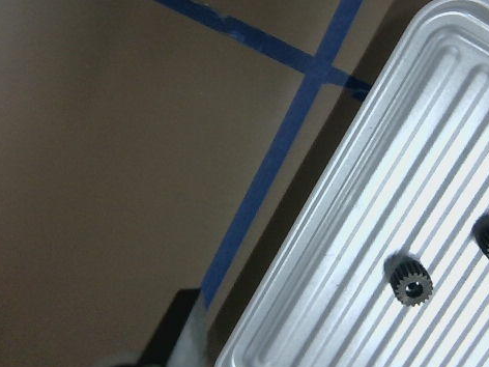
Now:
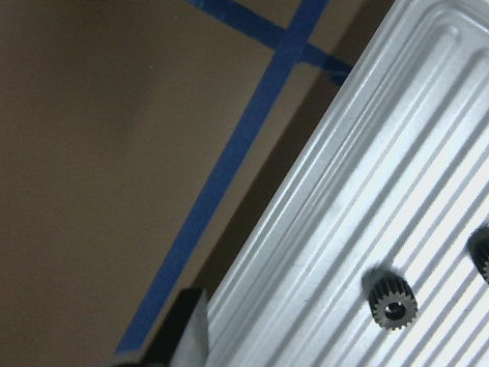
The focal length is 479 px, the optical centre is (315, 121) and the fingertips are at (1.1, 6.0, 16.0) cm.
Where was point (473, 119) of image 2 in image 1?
[474, 124]
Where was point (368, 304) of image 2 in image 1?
[390, 285]
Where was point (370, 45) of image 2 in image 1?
[385, 67]
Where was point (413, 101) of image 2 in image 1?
[422, 111]
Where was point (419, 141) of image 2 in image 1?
[428, 144]
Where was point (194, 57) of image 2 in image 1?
[237, 83]
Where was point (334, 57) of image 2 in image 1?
[354, 77]
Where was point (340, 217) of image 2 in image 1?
[364, 212]
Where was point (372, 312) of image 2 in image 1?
[394, 292]
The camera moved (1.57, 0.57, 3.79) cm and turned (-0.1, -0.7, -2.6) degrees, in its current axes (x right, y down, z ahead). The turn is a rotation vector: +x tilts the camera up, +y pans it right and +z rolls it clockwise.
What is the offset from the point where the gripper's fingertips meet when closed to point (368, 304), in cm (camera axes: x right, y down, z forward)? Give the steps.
Same point in image 1: (390, 285)
Lens distortion: small
With the camera's turn undone = (390, 285) rotated by (0.1, 0.7, 2.6) degrees = (388, 288)
Parallax in x = 388 − 368 = 20 px
Pixels from centre = 388 − 315 = 73 px
Depth = (focal length × move right − pixels from centre × move ahead) / parallax = (479 × 1.57 − 73 × 3.79) / 20 = (752.03 − 276.67) / 20 = 475.36 / 20 = 23.8 cm
Right of the camera = (x − centre x) × depth / focal length = (368 − 315) × 23.8 / 479 = 2.6 cm
Down from the camera = (y − centre y) × depth / focal length = (304 − 121) × 23.8 / 479 = 9.1 cm
Offset = (right, down, depth) − fingertips = (2.6, 9.1, 23.8) − (1.1, 6.0, 16.0) = (1.5, 3.1, 7.8) cm
Would the fingertips close on that exact spot? no
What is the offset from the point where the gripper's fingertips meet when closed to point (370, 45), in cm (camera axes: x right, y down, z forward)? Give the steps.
Same point in image 1: (385, 67)
Lens distortion: small
With the camera's turn undone = (385, 67) rotated by (0.1, 0.7, 2.6) degrees = (393, 69)
Parallax in y = 69 − 45 = 24 px
Pixels from centre = 69 − 121 = -52 px
Depth = (focal length × move down − pixels from centre × move ahead) / parallax = (479 × 0.57 − (-52) × 3.79) / 24 = (273.03 − (-197.08)) / 24 = 470.11 / 24 = 19.6 cm
Right of the camera = (x − centre x) × depth / focal length = (370 − 315) × 19.6 / 479 = 2.3 cm
Down from the camera = (y − centre y) × depth / focal length = (45 − 121) × 19.6 / 479 = -3.1 cm
Offset = (right, down, depth) − fingertips = (2.3, -3.1, 19.6) − (1.1, 6.0, 16.0) = (1.2, -9.1, 3.6) cm
Would the fingertips close on that exact spot? no
